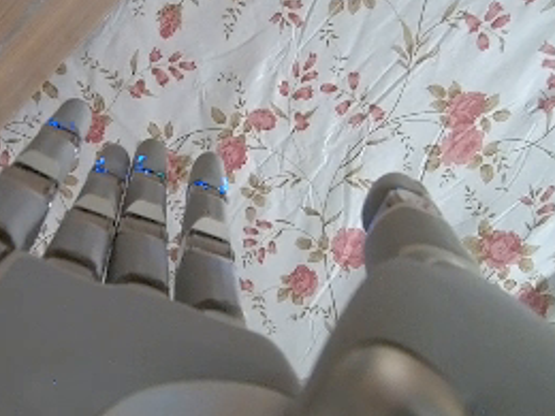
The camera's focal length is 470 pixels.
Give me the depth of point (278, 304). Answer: 31.2 inches
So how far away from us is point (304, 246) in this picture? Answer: 30.3 inches
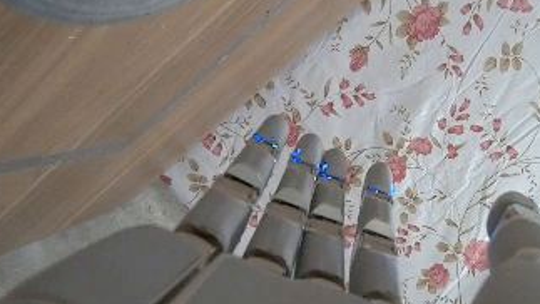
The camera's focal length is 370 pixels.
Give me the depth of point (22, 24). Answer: 9.2 inches
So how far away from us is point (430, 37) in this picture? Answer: 24.8 inches
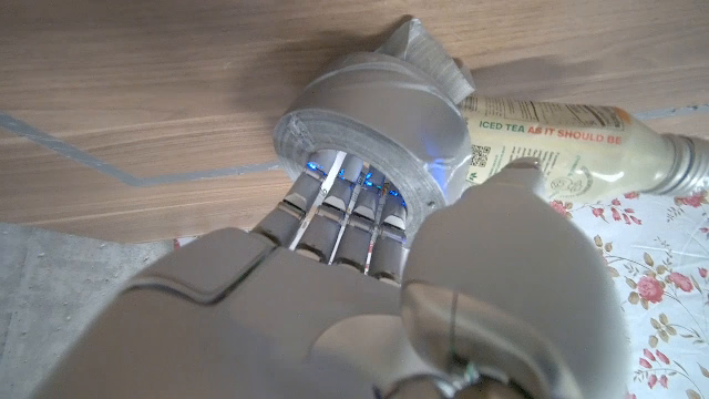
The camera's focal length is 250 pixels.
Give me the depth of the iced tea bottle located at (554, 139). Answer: 6.3 inches
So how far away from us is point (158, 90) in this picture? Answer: 6.8 inches
